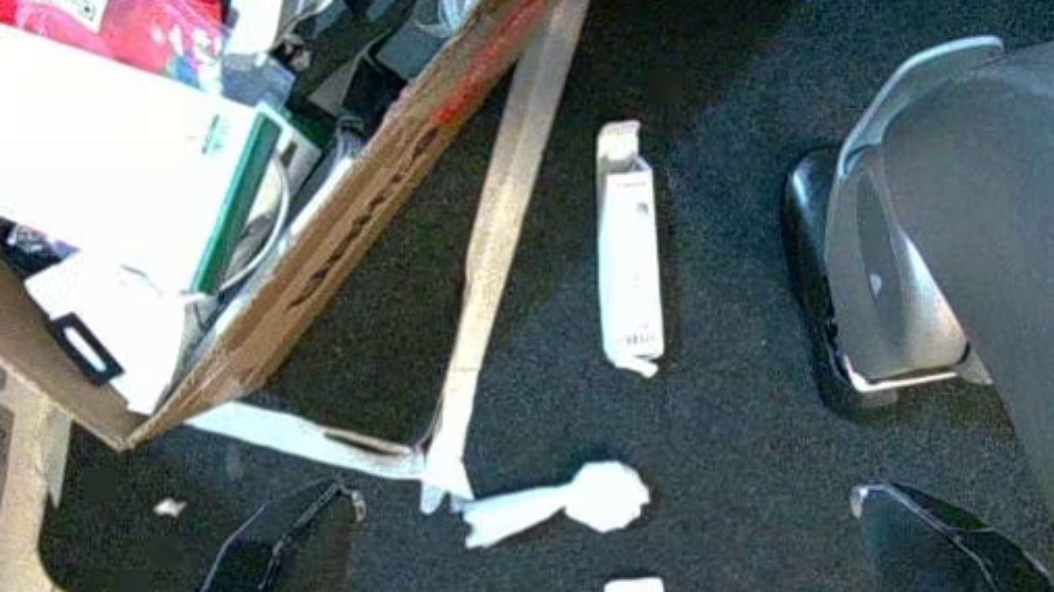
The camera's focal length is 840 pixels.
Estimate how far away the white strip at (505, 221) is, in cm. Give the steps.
Real span ≈ 37.7 cm
Edge pixels: (437, 504), (558, 5)
Span in pixels = sqrt((558 - 437)^2 + (504 - 5)^2) = 513 px
Depth = focal length * real span / span in pixels = 840 * 37.7 / 513 = 61.7 cm
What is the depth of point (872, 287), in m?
0.306
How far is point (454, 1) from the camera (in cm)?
49.8
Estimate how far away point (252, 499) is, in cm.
67.6
